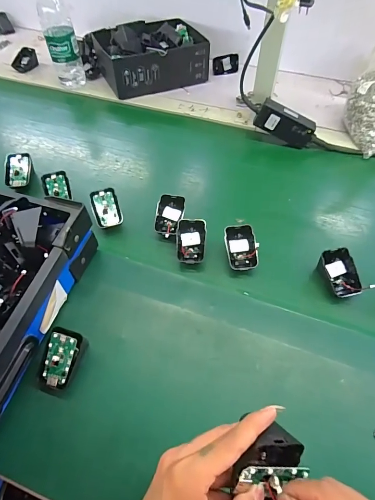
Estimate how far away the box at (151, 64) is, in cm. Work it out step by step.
Endpoints: (99, 67), (210, 43)
Actual size ~ 28.0 cm
Size in pixels = sqrt((210 - 99)**2 + (67 - 43)**2) = 114 px
Focal length ~ 320 px
Distance = focal length * actual size / size in pixels = 320 * 28.0 / 114 = 78.6 cm
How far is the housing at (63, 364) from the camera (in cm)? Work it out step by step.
Endpoints: (72, 330), (47, 392)
Actual size ~ 8.0 cm
Size in pixels = sqrt((72 - 47)**2 + (392 - 330)**2) = 67 px
Distance = focal length * actual size / size in pixels = 320 * 8.0 / 67 = 38.2 cm
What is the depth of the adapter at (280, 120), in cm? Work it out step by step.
Endpoints: (258, 110), (311, 139)
Actual size ~ 11.9 cm
Size in pixels = sqrt((311 - 258)**2 + (139 - 110)**2) = 60 px
Distance = focal length * actual size / size in pixels = 320 * 11.9 / 60 = 63.5 cm
